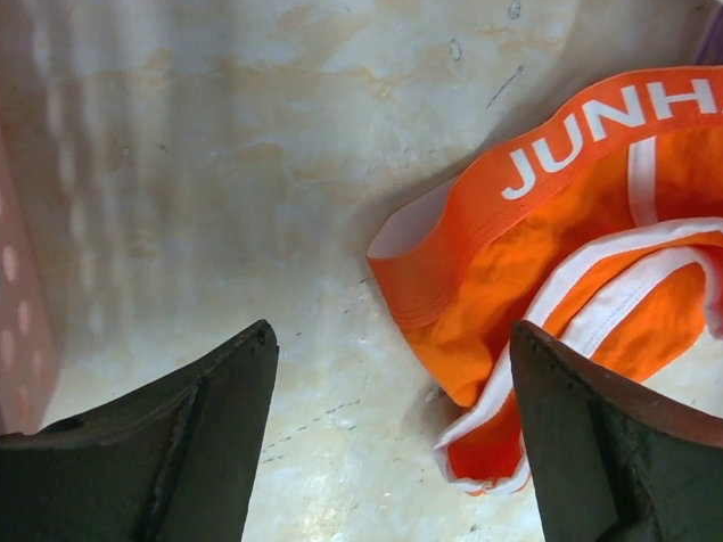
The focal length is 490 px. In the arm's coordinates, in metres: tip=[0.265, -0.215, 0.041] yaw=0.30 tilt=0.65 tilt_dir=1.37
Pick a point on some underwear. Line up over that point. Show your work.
Underwear: pixel (683, 252)
Spot straight below the gripper: (362, 298)
Offset right in the image ≈ 0.122 m
Offset up in the image ≈ 0.012 m
Image right, in the arm's axes = (cos(yaw), sin(yaw)) = (cos(0.30), sin(0.30)) = (0.955, 0.296)
Image up, in the arm's axes = (-sin(yaw), cos(yaw)) = (-0.296, 0.955)
Move = offset right × image right + offset up × image up = 0.122 × (0.955, 0.296) + 0.012 × (-0.296, 0.955) = (0.113, 0.048) m
Target = tip + move = (0.265, -0.215) + (0.113, 0.048) = (0.378, -0.167) m
Length of the move = √(0.113² + 0.048²) = 0.123 m
Lined up before the move (within 0.02 m)? 0.123 ≥ 0.02, so no
